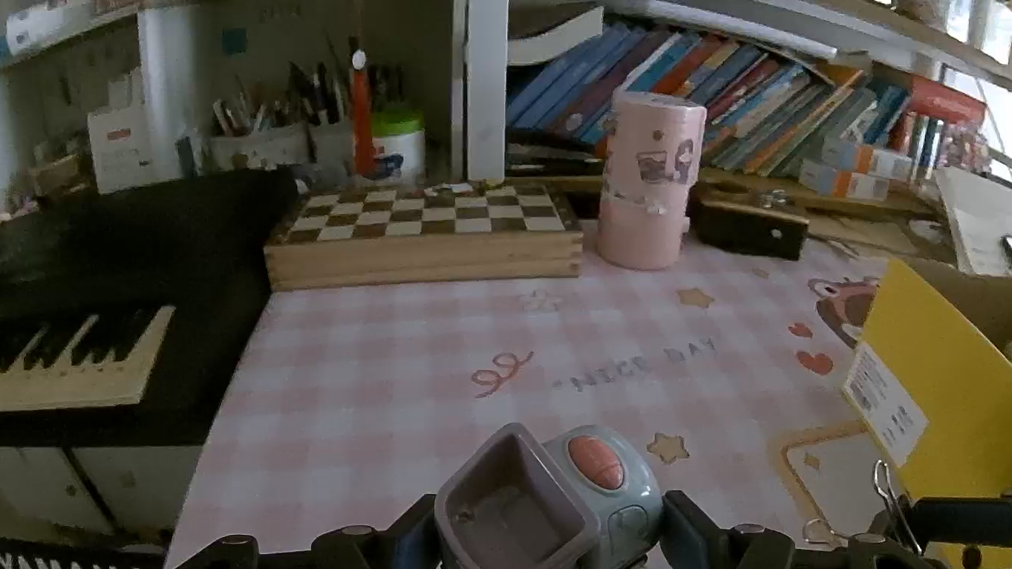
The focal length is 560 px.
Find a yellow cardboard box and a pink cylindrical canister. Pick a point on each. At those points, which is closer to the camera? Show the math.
Yellow cardboard box: at (952, 415), depth ~ 27.4 cm
Pink cylindrical canister: at (651, 171), depth ~ 47.6 cm
Compare the depths: 27.4 < 47.6
Closer: yellow cardboard box
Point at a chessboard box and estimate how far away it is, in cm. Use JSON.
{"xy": [396, 247], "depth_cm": 46.2}
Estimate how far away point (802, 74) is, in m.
0.645
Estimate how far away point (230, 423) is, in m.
0.327
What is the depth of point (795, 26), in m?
0.680
